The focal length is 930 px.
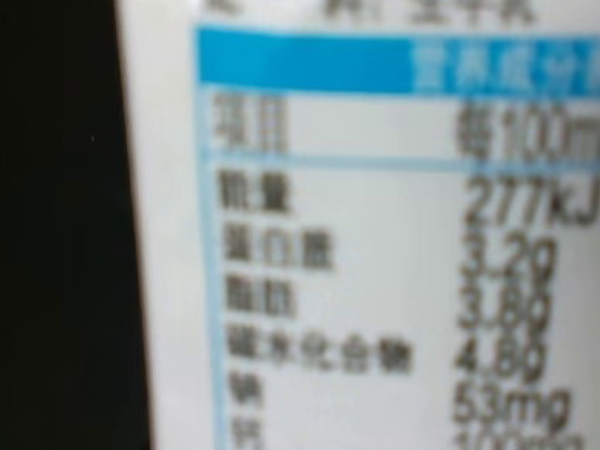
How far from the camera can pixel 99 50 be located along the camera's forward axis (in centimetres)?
34.6

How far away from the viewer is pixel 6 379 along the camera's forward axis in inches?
15.61

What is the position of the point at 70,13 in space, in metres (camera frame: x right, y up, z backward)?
(-0.081, 0.075, -0.341)

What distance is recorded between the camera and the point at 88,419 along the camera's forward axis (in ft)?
1.267

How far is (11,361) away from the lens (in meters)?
0.399

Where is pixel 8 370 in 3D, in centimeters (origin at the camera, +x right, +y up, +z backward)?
(-11.9, -5.9, -39.8)

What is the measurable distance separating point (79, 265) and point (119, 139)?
6.2cm

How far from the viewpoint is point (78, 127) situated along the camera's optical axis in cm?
36.6

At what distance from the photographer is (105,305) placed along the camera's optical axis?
1.298 ft

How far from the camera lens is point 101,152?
0.368m

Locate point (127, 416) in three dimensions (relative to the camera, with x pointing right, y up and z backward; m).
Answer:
(-0.069, -0.077, -0.385)

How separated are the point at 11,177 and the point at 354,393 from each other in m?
0.356

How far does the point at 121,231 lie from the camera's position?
382mm

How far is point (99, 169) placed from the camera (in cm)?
37.3

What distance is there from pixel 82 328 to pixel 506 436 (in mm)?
364
